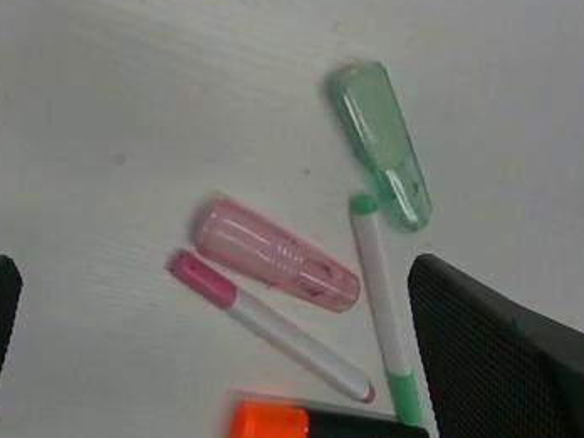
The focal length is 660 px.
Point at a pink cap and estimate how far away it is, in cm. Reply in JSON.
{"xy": [235, 235], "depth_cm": 28.6}
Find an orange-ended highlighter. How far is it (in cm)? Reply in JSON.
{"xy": [269, 432], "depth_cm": 30.0}
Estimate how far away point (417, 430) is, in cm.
33.1
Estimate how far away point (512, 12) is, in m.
0.32
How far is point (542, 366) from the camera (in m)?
0.08
